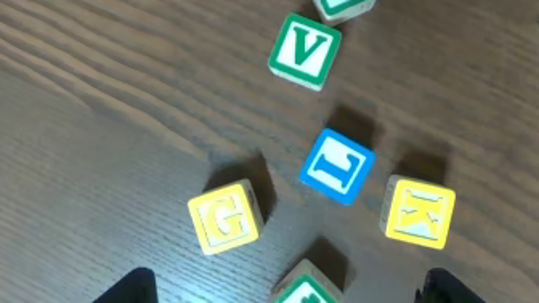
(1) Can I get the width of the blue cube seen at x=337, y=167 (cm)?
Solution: 3.0 centimetres
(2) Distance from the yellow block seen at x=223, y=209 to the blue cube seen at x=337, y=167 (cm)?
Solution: 6.1 centimetres
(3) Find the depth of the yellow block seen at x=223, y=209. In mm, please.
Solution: 265 millimetres
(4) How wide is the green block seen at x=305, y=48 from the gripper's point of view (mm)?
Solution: 29 millimetres
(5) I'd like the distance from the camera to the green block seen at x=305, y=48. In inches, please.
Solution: 10.5 inches
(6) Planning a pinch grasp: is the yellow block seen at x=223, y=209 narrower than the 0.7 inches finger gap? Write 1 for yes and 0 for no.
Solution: 0
